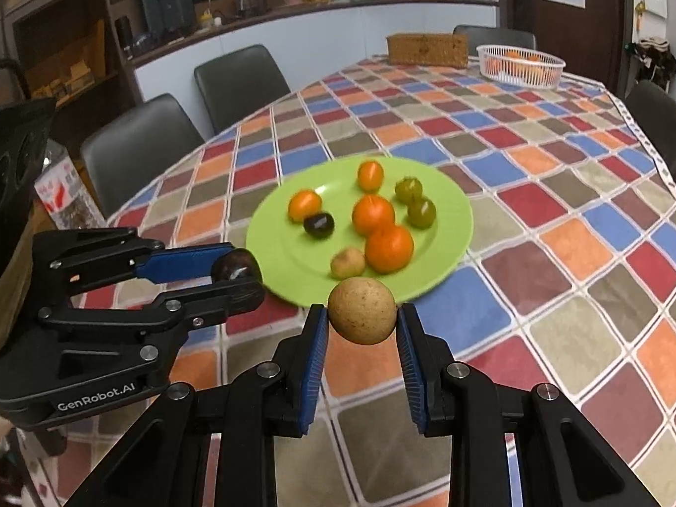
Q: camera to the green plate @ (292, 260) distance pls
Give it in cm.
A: 27.0 cm, roughly.
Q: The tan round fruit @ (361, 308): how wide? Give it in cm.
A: Close to 2.7 cm.
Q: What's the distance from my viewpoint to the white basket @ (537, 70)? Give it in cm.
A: It's 62.1 cm away.
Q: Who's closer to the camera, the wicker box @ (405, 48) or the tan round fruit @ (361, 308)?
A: The tan round fruit is closer.
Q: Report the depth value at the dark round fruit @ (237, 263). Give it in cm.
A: 14.6 cm from the camera.
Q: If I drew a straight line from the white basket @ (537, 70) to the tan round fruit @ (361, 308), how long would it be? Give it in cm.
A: approx 81.4 cm
